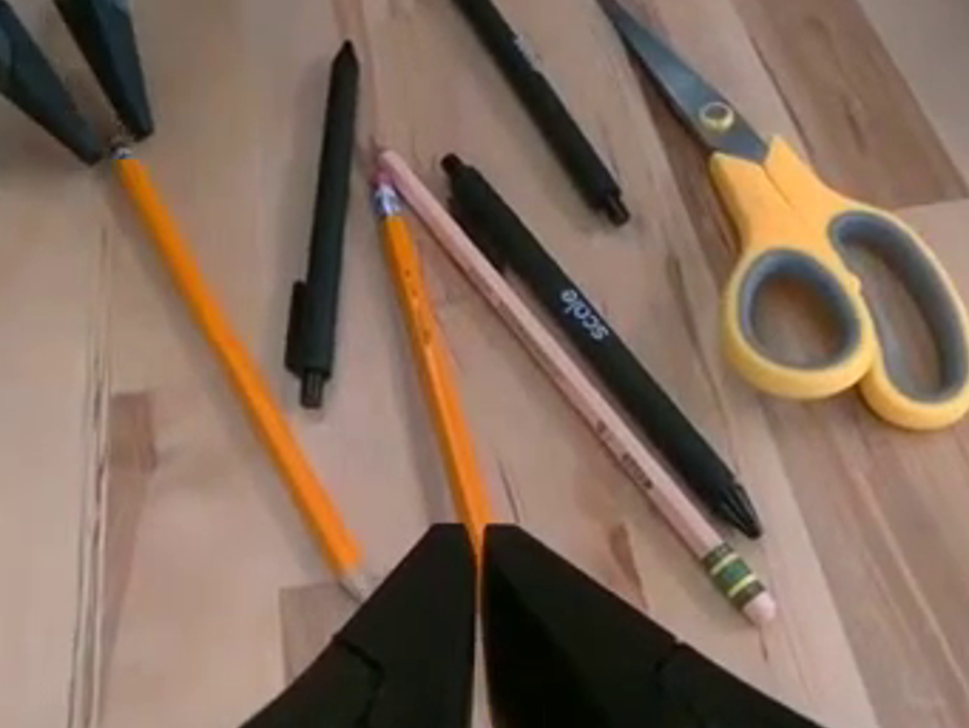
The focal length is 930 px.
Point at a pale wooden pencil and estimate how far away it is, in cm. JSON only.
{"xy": [740, 584], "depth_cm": 21.4}
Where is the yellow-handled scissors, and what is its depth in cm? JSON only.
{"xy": [802, 223], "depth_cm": 25.9}
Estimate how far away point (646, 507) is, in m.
0.229
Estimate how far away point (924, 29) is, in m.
0.314
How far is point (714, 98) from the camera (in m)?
0.292
